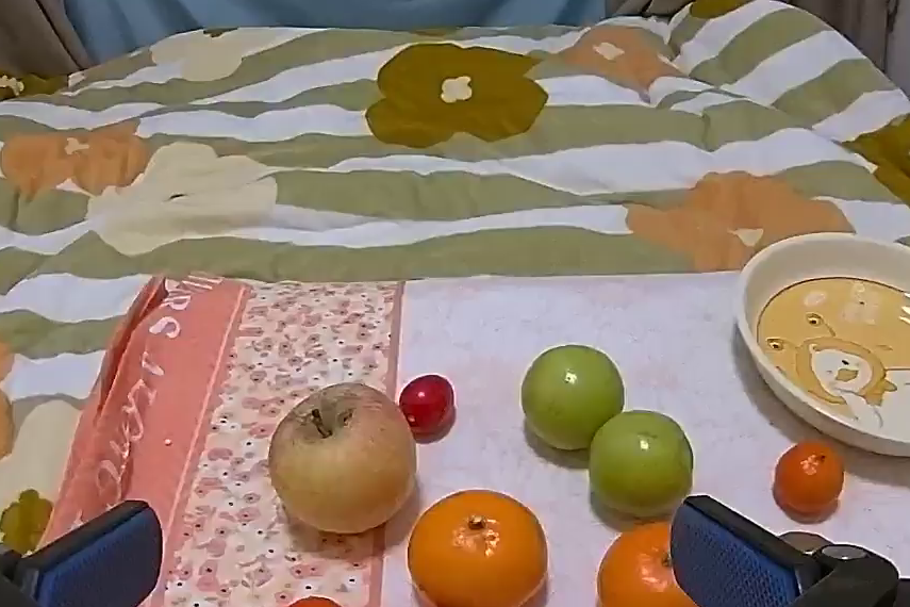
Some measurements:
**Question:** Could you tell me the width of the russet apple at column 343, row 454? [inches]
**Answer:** 2.8

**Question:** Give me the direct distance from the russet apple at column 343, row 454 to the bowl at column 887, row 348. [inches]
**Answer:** 14.0

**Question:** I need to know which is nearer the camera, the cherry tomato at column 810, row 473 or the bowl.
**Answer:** cherry tomato

